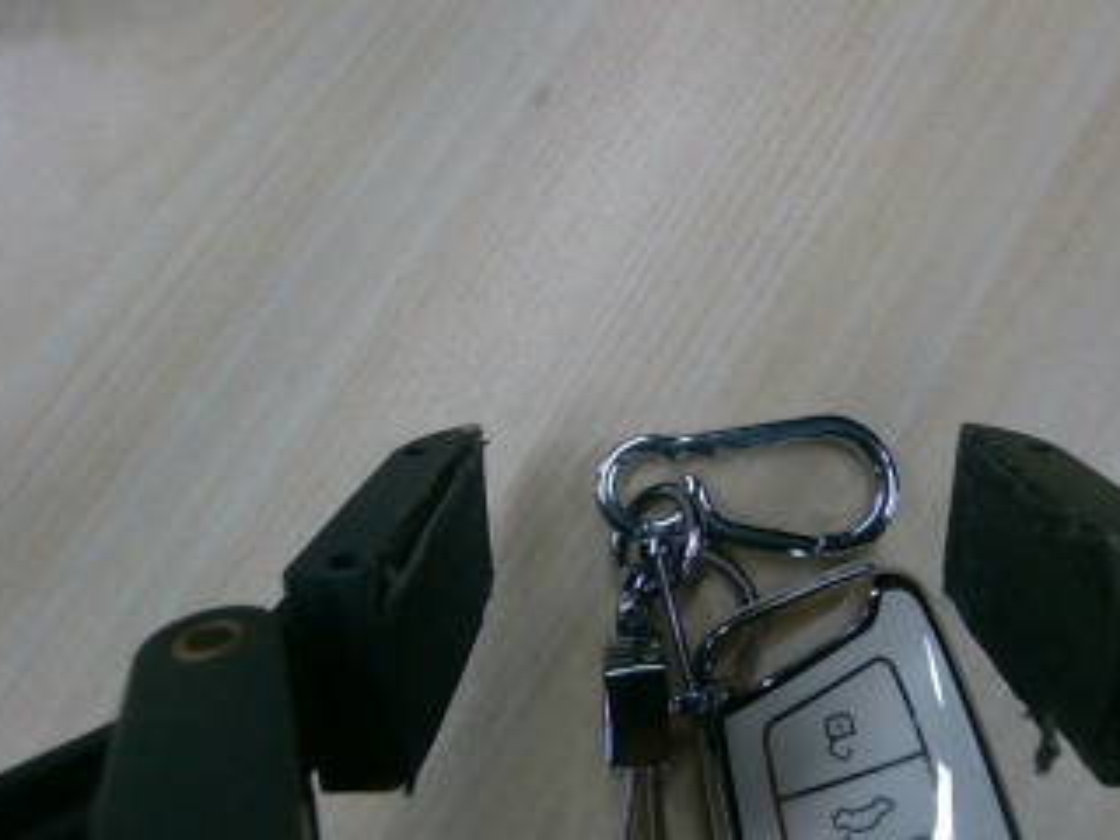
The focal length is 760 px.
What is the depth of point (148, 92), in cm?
12.5
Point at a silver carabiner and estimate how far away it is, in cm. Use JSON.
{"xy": [813, 428], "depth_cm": 11.9}
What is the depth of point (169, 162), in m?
0.124
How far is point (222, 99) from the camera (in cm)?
12.5
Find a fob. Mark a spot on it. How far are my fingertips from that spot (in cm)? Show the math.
Where the fingertips would meet: at (726, 471), depth ≈ 11.4 cm
Fob: at (845, 747), depth ≈ 10.1 cm
Forward = object depth - fingertip depth = 10.1 - 11.4 = -1.3 cm
Right of the fingertips ≈ 1.5 cm
Down from the fingertips ≈ 3.6 cm
Distance = √(forward² + right² + down²) = √((-1.3)² + 1.5² + 3.6²) = 4.1 cm
